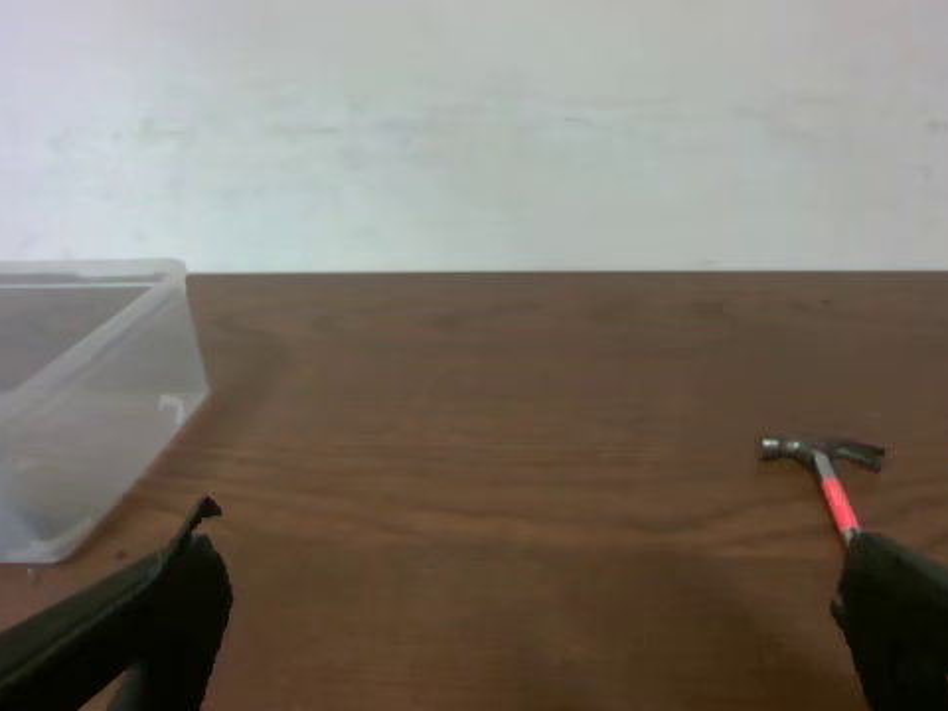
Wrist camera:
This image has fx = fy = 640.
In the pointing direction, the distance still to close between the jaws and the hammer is 24.0 centimetres.
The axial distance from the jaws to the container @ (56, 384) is 19.2 centimetres.
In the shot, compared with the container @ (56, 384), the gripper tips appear lower.
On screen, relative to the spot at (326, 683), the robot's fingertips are higher.
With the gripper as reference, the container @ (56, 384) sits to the left.
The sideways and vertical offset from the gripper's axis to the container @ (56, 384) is 22.3 centimetres to the left and 6.6 centimetres down.
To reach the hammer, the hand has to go right.
